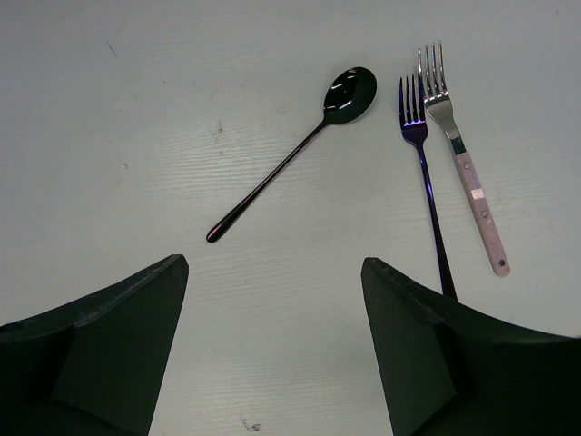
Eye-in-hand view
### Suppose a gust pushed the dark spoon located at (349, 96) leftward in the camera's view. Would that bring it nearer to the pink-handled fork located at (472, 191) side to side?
no

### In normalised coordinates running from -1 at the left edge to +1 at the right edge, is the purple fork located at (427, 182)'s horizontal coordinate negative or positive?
positive

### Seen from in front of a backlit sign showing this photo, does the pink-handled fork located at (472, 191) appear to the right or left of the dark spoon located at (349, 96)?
right

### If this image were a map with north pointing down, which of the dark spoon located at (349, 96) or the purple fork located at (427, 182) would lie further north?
the purple fork

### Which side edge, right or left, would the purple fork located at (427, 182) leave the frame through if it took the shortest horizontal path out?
right

